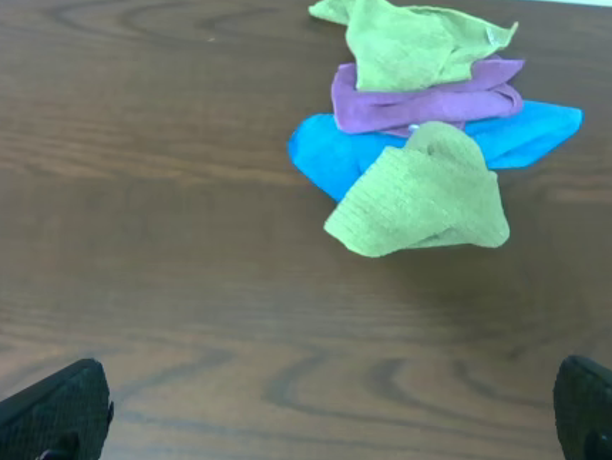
Measured along the approach axis, the fingertips are short of the cloth at [421, 202] by 31.0 centimeters.
The lateral shift required before the jaws line up with the cloth at [421, 202] is 8.4 centimeters to the right.
